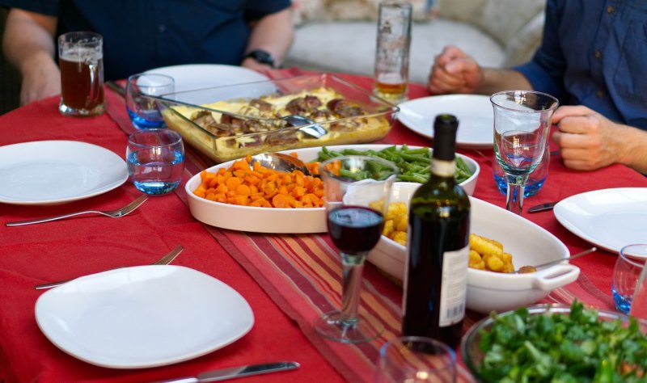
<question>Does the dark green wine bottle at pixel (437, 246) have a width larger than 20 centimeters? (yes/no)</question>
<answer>No</answer>
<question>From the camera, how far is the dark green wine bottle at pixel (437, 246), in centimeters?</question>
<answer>133.1 centimeters</answer>
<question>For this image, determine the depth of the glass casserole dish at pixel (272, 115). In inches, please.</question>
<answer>80.9 inches</answer>
